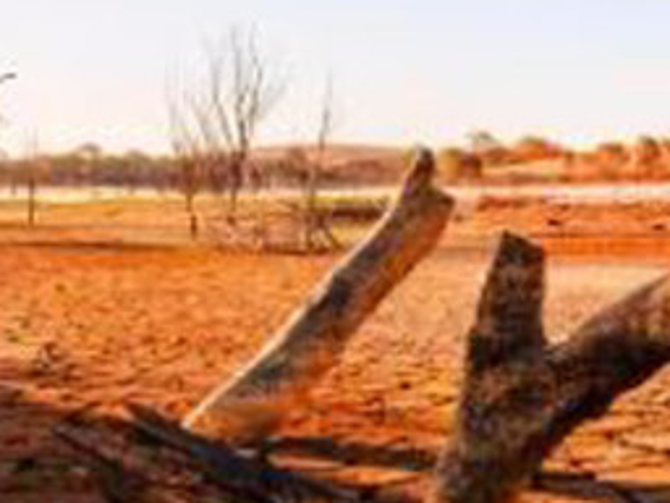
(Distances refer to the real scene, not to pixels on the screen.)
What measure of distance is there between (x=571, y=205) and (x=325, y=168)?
34767 mm

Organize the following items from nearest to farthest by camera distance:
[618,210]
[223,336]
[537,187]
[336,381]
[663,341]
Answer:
1. [663,341]
2. [336,381]
3. [223,336]
4. [618,210]
5. [537,187]

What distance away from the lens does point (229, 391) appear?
5388mm

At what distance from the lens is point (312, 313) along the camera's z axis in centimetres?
561

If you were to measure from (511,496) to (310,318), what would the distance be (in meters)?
2.03

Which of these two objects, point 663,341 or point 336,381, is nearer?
point 663,341

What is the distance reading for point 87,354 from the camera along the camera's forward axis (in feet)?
25.7

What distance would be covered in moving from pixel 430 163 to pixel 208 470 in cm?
221

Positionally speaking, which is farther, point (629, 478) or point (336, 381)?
point (336, 381)

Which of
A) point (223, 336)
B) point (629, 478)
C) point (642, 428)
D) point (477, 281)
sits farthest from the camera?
point (477, 281)

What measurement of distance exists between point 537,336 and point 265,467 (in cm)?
71

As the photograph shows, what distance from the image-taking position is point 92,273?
46.5 ft

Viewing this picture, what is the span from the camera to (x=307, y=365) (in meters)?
5.49

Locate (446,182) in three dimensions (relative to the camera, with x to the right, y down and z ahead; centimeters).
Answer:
(270, -168, 3848)

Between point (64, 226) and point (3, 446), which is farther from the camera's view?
point (64, 226)

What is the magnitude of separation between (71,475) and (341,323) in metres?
1.27

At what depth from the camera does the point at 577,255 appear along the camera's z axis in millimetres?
16743

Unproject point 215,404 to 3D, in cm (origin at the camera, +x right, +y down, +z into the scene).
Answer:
(-41, 52, 536)

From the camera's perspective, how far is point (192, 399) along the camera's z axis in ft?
21.1

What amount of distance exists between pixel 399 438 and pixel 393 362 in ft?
7.02

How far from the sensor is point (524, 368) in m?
3.53

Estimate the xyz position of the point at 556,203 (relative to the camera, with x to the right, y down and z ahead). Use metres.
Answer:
(3.74, -0.82, 26.83)

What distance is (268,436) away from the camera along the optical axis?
549cm
